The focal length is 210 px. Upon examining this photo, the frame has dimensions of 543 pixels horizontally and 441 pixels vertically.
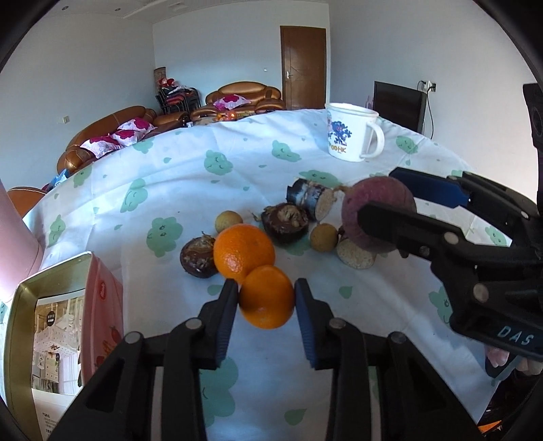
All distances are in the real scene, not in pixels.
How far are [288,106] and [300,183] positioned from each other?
420.5 cm

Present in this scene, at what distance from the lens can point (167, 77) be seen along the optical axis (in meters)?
3.006

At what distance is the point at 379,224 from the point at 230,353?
11.8 centimetres

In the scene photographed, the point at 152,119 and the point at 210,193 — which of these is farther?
the point at 152,119

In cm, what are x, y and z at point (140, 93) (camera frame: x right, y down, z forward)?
(-224.3, -248.1, 259.4)

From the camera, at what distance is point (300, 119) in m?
0.381

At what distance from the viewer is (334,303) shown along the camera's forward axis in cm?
14.4

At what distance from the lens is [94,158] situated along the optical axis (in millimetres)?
1478

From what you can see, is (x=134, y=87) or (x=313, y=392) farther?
(x=134, y=87)

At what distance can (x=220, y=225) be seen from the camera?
19.3cm

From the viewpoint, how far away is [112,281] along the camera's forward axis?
0.462 ft

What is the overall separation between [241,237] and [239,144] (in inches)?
9.88

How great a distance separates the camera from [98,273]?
0.123 metres

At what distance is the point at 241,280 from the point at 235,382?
70 millimetres

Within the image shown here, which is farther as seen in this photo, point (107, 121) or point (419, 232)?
point (107, 121)

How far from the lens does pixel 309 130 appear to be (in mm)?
380

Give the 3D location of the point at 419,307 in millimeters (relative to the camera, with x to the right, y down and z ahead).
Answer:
(129, 63, 130)

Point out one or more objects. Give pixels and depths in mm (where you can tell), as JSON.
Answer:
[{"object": "white mug", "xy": [353, 132], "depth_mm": 294}, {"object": "bigger orange", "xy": [243, 253], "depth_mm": 141}, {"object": "open gold-and-pink tin box", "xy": [61, 326]}]
